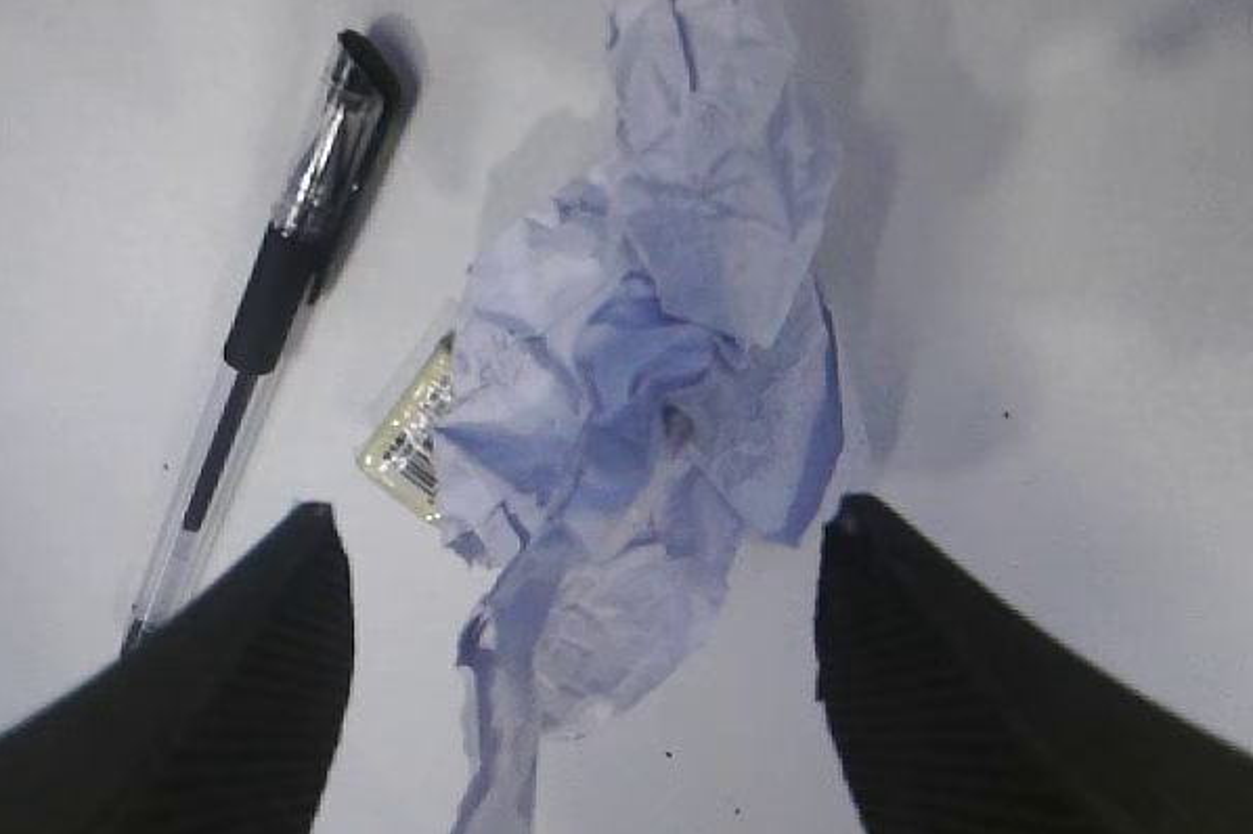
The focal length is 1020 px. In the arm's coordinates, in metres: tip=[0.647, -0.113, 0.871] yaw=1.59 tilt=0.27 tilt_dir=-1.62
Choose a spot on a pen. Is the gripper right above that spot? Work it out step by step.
Pen: at (361, 95)
Where the gripper would land: (587, 504)
Offset right in the image ≈ -0.055 m
Offset up in the image ≈ 0.035 m
Image right, in the arm's axes = (cos(yaw), sin(yaw)) = (cos(1.59), sin(1.59)) = (-0.019, 1.000)
Image up, in the arm's axes = (-sin(yaw), cos(yaw)) = (-1.000, -0.019)
Move = offset right * image right + offset up * image up = -0.055 * (-0.019, 1.000) + 0.035 * (-1.000, -0.019) = (-0.034, -0.056) m
Target = tip + move = (0.647, -0.113) + (-0.034, -0.056) = (0.613, -0.169) m
Length of the move = sqrt((-0.034)^2 + (-0.056)^2) = 0.066 m
Lined up (within 0.02 m)? 0.066 >= 0.02, so no
